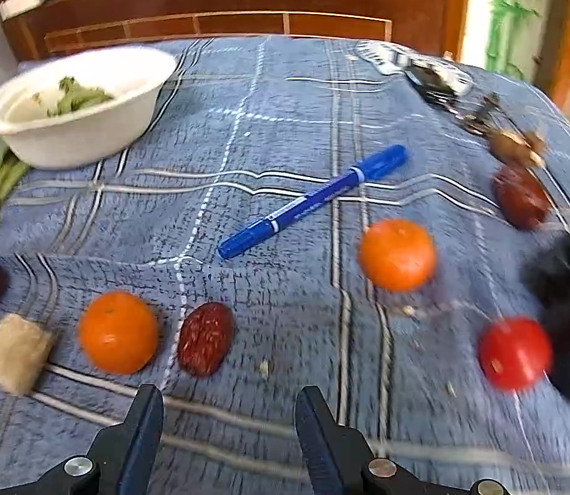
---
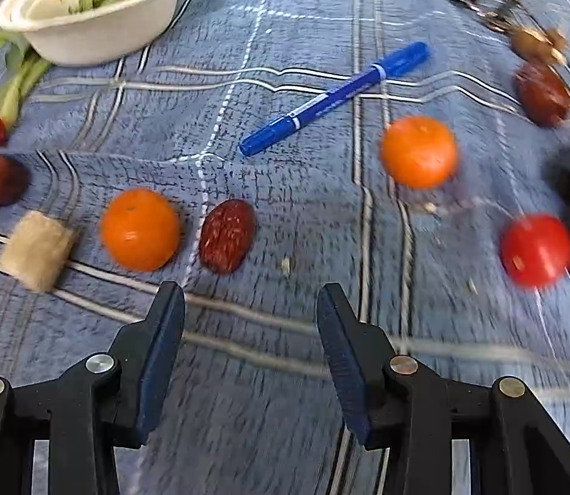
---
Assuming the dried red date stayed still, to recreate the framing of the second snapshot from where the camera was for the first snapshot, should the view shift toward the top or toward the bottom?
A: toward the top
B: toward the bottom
B
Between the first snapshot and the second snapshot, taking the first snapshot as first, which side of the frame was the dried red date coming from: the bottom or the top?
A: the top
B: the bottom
B
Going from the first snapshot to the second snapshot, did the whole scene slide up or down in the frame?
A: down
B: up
B
